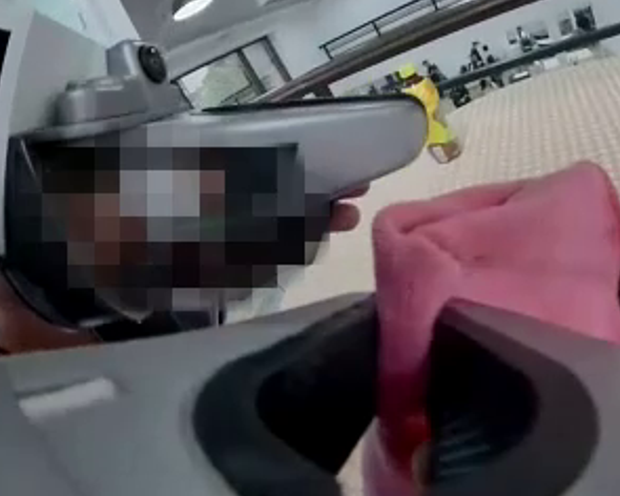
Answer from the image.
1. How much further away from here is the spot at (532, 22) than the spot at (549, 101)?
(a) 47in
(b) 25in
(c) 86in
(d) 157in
(d) 157in
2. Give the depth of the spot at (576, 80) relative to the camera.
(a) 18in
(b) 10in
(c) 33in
(a) 18in
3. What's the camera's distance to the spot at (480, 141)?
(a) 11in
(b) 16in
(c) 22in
(c) 22in
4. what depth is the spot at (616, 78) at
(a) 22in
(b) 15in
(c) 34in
(b) 15in
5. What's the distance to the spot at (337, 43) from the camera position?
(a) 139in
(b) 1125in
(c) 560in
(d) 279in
(d) 279in
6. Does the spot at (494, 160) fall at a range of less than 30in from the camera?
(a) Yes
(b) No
(a) Yes
